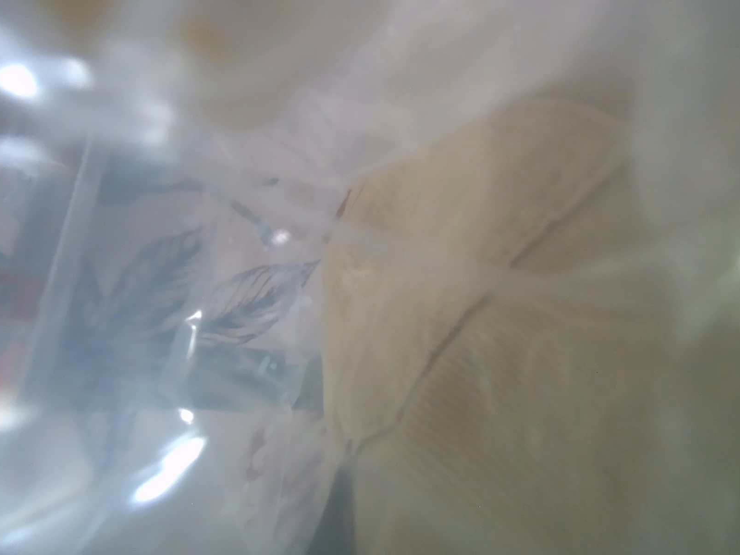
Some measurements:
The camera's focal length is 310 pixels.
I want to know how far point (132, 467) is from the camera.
0.396 meters.

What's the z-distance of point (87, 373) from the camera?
0.378 meters.

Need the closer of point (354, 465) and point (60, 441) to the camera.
Point (354, 465).

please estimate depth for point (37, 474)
0.353 meters.

